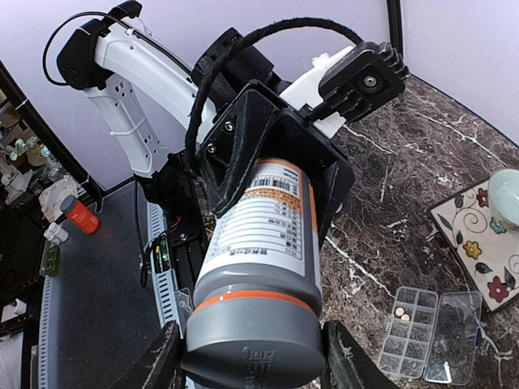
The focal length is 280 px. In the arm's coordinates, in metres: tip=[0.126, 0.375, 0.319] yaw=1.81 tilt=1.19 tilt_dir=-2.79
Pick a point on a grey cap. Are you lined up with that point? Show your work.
Grey cap: pixel (244, 342)
Where the gripper would land, going straight down: (252, 336)
Error right in the picture ≈ 0.005 m (measured parallel to the ground, though from here the point appears left of the landing spot)
Error up in the picture ≈ -0.007 m
Picture right, in the arm's axes = (cos(yaw), sin(yaw)) = (cos(1.81), sin(1.81)) = (-0.237, 0.972)
Picture up, in the arm's axes = (-sin(yaw), cos(yaw)) = (-0.972, -0.237)
Move = error right × picture right + error up × picture up = 0.005 × (-0.237, 0.972) + (-0.007) × (-0.972, -0.237) = (0.006, 0.007) m
New position = tip + move = (0.126, 0.375) + (0.006, 0.007) = (0.132, 0.382) m
Distance to move = √(0.006² + 0.007²) = 0.009 m
Lined up (within 0.02 m)? 0.009 < 0.02, so yes
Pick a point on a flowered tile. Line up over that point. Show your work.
Flowered tile: pixel (485, 247)
Where the gripper would land, going straight down: (252, 336)
Error right in the picture ≈ 0.307 m
Error up in the picture ≈ 0.135 m
Picture right, in the arm's axes = (cos(yaw), sin(yaw)) = (cos(1.81), sin(1.81)) = (-0.237, 0.972)
Picture up, in the arm's axes = (-sin(yaw), cos(yaw)) = (-0.972, -0.237)
Move = error right × picture right + error up × picture up = 0.307 × (-0.237, 0.972) + 0.135 × (-0.972, -0.237) = (-0.204, 0.266) m
New position = tip + move = (0.126, 0.375) + (-0.204, 0.266) = (-0.078, 0.641) m
Distance to move = √((-0.204)² + 0.266²) = 0.335 m
Lined up before the move (within 0.02 m)? 0.335 ≥ 0.02, so no
